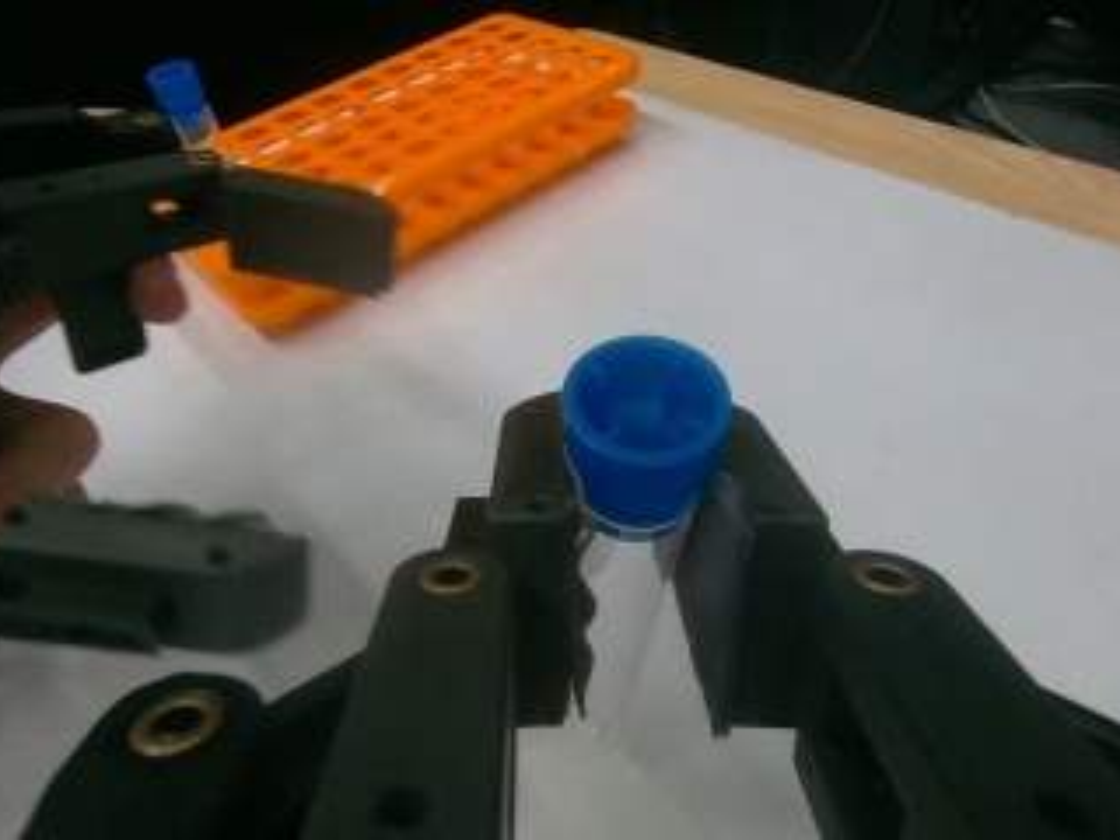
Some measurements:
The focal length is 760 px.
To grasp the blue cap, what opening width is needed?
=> 1.7 centimeters, roughly.
